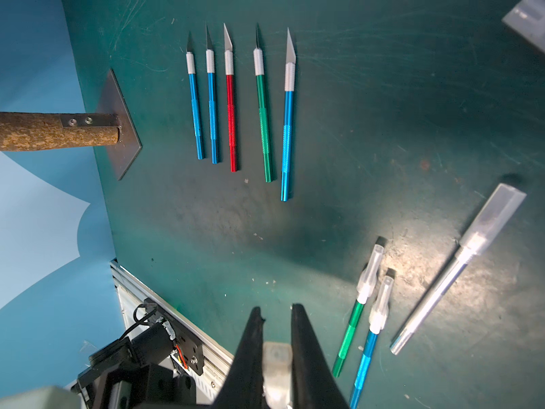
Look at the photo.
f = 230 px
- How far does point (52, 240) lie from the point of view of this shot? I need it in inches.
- 20.9 inches or so.
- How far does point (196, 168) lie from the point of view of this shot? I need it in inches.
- 11.7 inches or so.
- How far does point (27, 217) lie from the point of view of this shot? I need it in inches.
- 19.5 inches or so.
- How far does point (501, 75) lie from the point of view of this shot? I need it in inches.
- 4.7 inches or so.
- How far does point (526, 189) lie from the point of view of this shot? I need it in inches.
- 4.9 inches or so.
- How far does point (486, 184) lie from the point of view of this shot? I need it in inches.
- 5.3 inches or so.
